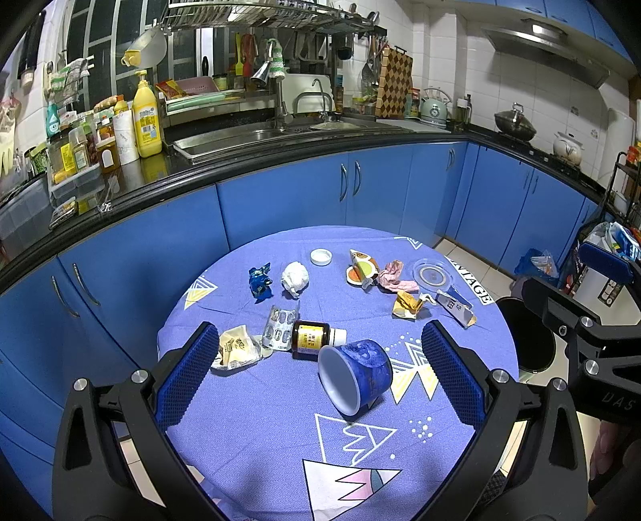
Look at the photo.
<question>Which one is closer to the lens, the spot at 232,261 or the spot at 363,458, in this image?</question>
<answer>the spot at 363,458</answer>
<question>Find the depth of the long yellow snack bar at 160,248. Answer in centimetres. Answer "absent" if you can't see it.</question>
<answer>absent</answer>
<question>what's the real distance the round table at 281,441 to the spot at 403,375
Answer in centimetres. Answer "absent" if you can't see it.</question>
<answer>approx. 17.8 cm</answer>
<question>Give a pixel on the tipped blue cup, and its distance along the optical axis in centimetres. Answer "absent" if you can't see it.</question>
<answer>355,377, 21.5 cm</answer>
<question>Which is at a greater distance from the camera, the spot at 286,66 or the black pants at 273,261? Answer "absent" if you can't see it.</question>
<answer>absent</answer>
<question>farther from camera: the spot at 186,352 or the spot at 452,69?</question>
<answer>the spot at 452,69</answer>
